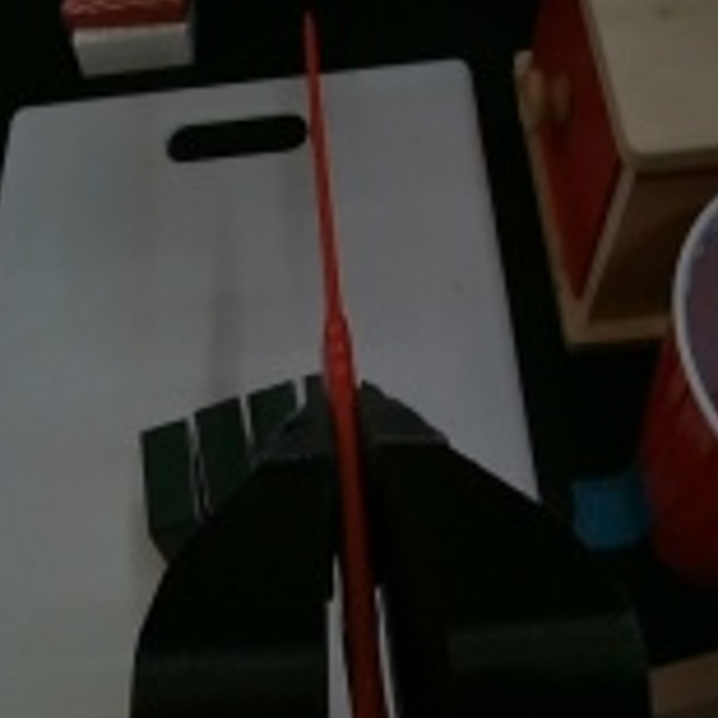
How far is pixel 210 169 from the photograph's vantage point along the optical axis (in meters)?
0.378

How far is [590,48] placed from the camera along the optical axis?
0.299 metres

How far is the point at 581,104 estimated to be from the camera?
12.28 inches

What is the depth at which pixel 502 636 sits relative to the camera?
0.074m

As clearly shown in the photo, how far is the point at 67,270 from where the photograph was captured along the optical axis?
0.356 meters

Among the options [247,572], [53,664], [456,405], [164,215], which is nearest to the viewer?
[247,572]

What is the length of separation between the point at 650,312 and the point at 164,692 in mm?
303

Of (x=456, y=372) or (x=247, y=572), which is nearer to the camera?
(x=247, y=572)

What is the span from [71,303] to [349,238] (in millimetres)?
139

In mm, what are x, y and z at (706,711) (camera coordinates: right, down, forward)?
(127, 97, 273)

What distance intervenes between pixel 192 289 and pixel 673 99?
217mm

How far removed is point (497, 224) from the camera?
1.183ft

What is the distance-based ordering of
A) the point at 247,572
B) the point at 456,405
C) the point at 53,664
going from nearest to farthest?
the point at 247,572 → the point at 53,664 → the point at 456,405

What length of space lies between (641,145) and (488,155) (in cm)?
12.5

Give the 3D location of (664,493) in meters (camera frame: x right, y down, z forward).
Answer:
(0.110, 0.036, 0.268)

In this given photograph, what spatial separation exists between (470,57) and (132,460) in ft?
0.799

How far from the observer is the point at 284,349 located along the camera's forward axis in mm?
336

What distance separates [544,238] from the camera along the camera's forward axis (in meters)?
0.357

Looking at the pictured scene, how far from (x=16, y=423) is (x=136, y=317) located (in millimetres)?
66

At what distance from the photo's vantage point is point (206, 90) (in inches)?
15.72

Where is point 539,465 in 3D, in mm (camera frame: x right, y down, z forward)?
(76, 34, 313)

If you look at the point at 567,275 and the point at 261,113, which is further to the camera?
the point at 261,113

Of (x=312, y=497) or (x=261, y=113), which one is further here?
(x=261, y=113)
